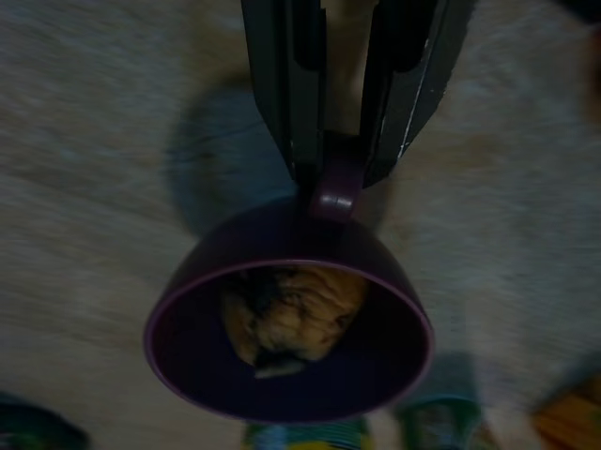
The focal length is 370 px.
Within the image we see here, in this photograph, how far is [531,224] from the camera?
177 millimetres

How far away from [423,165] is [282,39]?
0.346ft

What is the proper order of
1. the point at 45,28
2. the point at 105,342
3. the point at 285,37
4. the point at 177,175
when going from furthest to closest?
1. the point at 105,342
2. the point at 177,175
3. the point at 45,28
4. the point at 285,37

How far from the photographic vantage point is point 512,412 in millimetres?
292

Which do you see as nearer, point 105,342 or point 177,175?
point 177,175

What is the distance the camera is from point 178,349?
0.14 meters

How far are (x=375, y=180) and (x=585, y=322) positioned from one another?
0.698 feet

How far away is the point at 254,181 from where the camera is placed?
0.16 meters

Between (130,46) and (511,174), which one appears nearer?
(130,46)

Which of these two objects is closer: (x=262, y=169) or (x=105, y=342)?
(x=262, y=169)

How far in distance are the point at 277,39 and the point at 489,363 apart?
0.846 ft

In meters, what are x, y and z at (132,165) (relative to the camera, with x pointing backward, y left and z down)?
(-0.154, 0.071, -0.028)

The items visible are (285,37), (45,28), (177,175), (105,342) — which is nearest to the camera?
(285,37)

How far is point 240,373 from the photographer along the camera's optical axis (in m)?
0.16

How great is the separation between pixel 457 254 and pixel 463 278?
0.02m

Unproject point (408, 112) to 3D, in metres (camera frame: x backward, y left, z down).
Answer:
(-0.076, -0.022, -0.025)

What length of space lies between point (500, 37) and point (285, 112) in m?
0.10

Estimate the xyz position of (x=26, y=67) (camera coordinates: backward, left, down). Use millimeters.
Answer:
(-128, 96, -58)

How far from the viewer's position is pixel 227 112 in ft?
0.46

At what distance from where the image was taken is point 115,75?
131 mm

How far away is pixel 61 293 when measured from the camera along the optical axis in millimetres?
202

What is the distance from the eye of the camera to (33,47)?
124 millimetres

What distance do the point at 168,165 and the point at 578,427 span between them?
1.061ft
